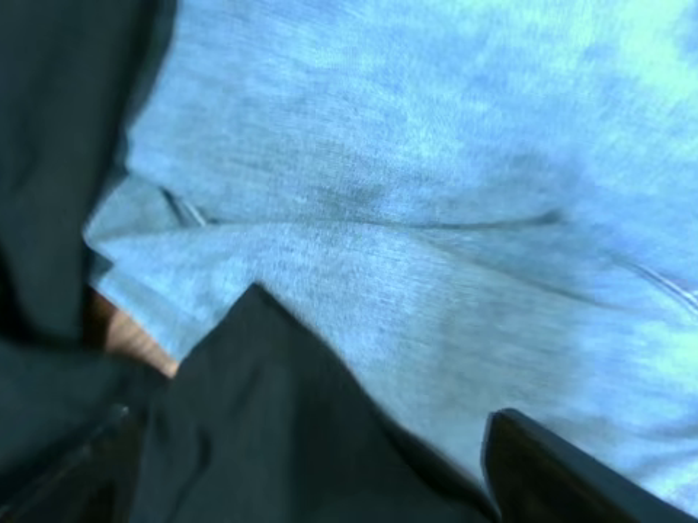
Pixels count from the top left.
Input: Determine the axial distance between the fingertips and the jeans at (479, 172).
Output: Close to 14cm.
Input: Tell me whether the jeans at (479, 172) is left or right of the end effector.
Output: Confirmed: right.
